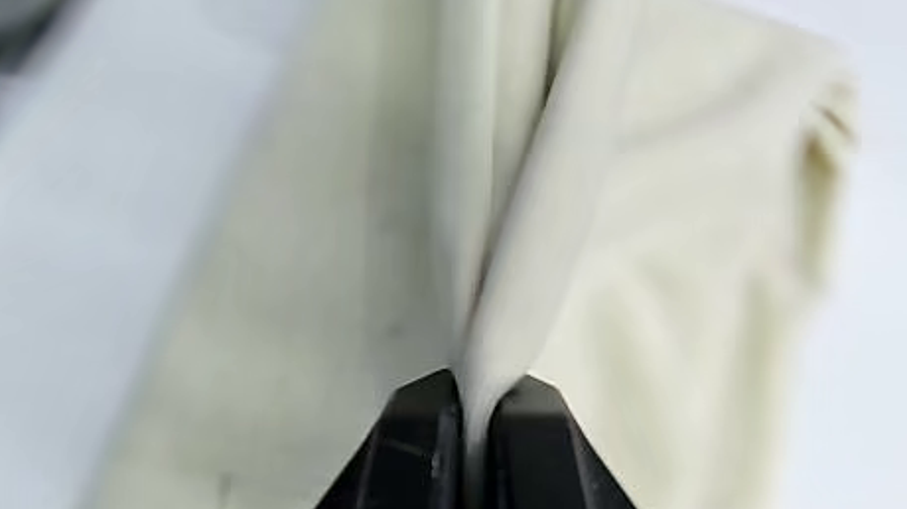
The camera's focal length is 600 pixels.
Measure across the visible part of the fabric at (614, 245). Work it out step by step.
Actual size ≈ 17.5 cm
Edges: (247, 164), (813, 289)
Size in pixels = sqrt((813 - 247)^2 + (289 - 164)^2) = 580 px
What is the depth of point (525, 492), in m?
0.07
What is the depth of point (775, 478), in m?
0.17
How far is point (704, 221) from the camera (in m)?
0.18
